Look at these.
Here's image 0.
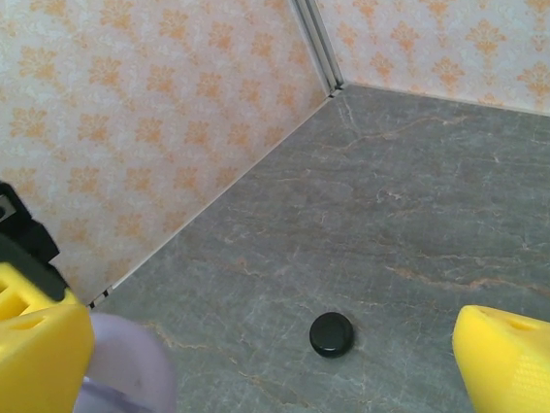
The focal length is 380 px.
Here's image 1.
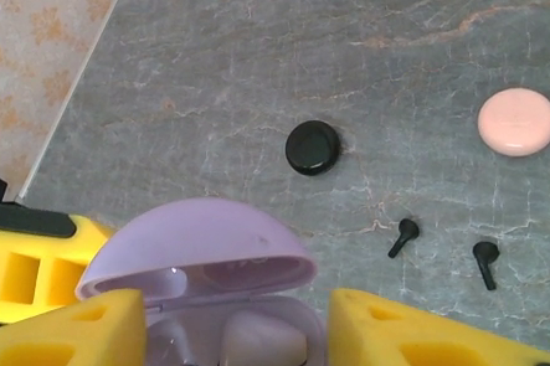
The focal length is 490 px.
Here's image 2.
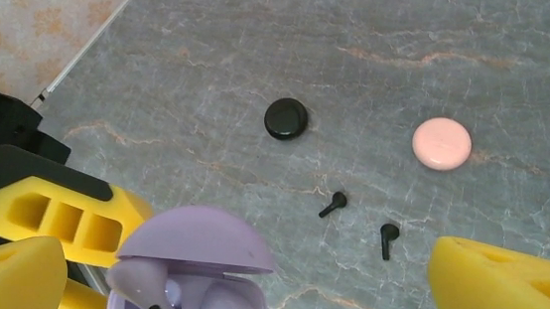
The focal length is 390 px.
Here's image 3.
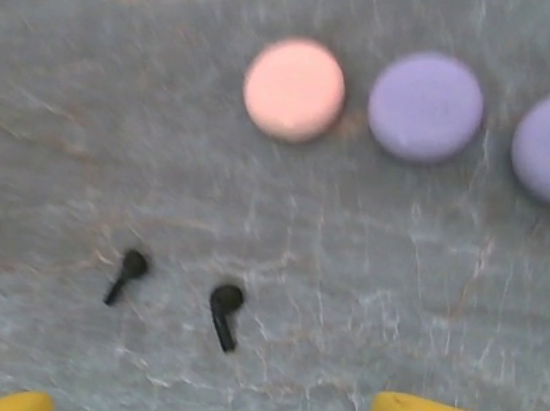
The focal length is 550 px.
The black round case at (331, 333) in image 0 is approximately 4.8 centimetres in width.
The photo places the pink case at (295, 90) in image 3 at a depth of 26.3 centimetres.
